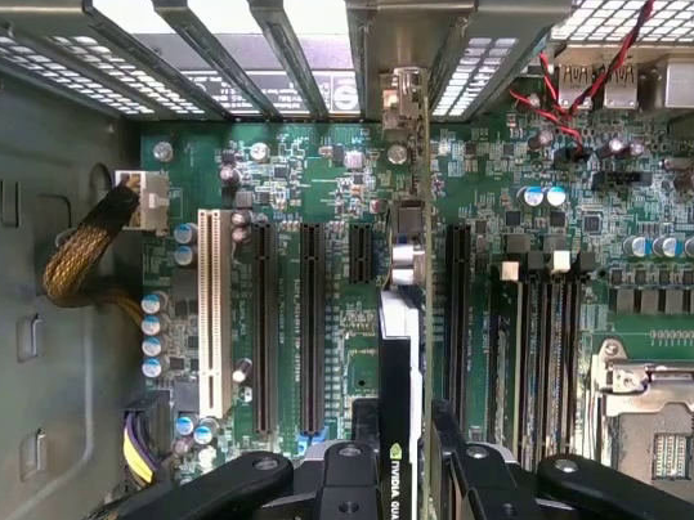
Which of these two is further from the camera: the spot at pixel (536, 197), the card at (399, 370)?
The spot at pixel (536, 197)

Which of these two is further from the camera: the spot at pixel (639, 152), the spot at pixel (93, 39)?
The spot at pixel (639, 152)

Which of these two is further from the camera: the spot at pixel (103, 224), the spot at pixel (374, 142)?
The spot at pixel (374, 142)

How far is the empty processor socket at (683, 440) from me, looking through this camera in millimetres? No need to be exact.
212 mm

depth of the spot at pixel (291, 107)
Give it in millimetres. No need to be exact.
192 mm

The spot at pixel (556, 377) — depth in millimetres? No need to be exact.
214 mm

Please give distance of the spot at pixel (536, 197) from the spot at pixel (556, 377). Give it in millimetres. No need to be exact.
77 mm

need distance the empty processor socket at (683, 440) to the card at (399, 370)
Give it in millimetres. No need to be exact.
155 mm

